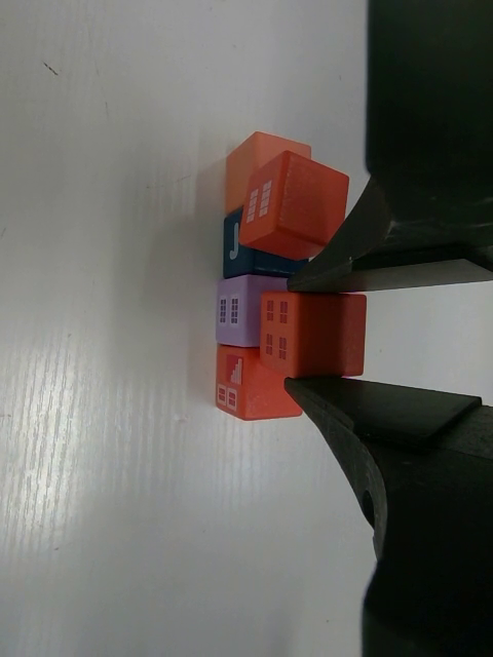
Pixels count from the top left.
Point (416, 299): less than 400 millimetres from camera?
Yes.
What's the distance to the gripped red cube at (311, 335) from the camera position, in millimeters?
136
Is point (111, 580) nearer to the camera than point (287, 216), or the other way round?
point (287, 216)
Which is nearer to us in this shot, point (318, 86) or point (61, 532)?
point (61, 532)
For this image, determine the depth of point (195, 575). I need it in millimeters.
184
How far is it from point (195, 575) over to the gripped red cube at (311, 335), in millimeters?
131
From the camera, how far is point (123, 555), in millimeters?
170
